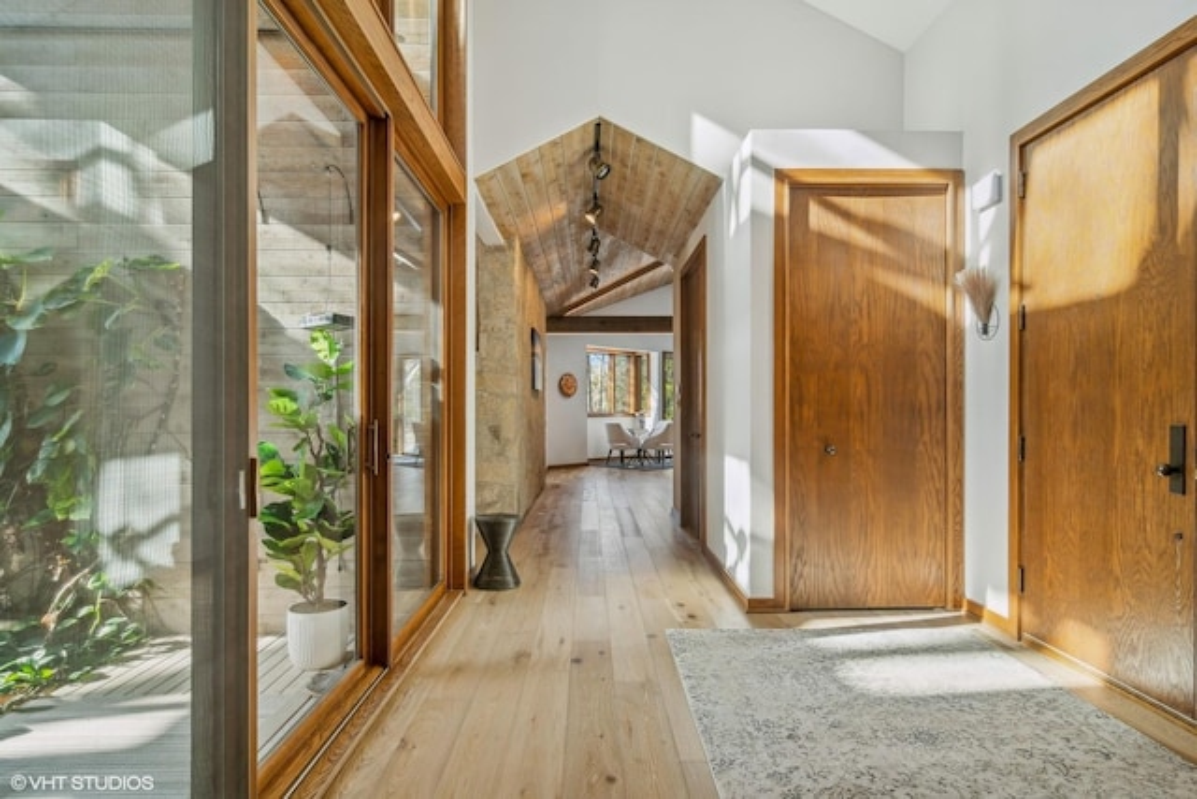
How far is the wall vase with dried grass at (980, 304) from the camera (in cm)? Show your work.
Edges: (964, 267), (994, 335)
Real size ~ 35.4 cm
Size in pixels = sqrt((994 - 964)**2 + (335 - 267)**2) = 74 px
Focal length ~ 690 px
Distance from the camera = focal length * real size / size in pixels = 690 * 35.4 / 74 = 330.1 cm
